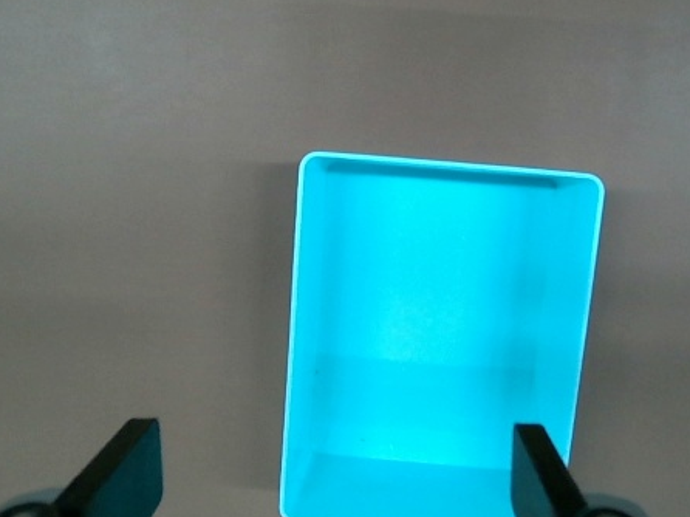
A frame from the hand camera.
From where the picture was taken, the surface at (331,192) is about 57.6 centimeters away.
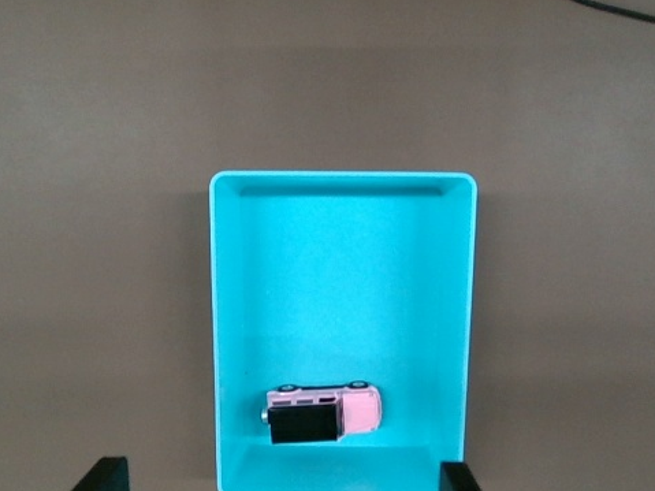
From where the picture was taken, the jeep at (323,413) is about 55.2 centimeters away.
